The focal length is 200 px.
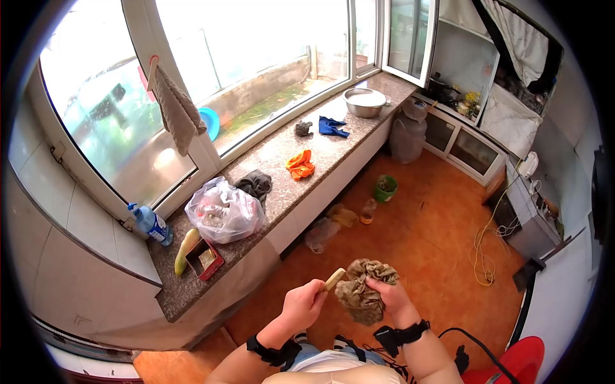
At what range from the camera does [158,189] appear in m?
1.67

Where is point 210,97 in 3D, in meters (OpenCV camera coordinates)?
(-1.279, -1.282, 2.140)

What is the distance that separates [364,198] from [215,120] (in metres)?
2.03

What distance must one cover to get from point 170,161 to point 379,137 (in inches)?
83.27

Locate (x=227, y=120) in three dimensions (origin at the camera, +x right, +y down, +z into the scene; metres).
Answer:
(-1.201, -1.115, 2.622)

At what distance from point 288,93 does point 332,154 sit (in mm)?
2542

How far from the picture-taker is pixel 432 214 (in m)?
1.47

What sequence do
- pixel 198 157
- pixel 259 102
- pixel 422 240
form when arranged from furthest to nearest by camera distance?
1. pixel 259 102
2. pixel 422 240
3. pixel 198 157

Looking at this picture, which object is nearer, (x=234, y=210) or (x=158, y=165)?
(x=234, y=210)

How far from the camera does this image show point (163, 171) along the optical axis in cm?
170.0

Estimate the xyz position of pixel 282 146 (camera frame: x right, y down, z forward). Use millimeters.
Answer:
(-130, -251, 984)

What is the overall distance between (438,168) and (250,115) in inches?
97.95

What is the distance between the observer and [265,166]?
91.3 centimetres

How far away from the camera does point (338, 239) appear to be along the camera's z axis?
139.5cm

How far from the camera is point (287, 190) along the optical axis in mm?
815

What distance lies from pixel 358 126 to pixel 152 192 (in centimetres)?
209.3

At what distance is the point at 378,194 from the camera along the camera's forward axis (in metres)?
1.49

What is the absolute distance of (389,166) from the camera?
1.73m

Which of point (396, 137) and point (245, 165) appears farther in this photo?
point (396, 137)

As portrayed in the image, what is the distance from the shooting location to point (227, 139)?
7.419 ft

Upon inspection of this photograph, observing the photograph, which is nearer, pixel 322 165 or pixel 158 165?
pixel 322 165

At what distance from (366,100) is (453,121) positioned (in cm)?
114.8

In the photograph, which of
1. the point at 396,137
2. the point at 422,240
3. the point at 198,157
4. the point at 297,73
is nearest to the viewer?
the point at 198,157
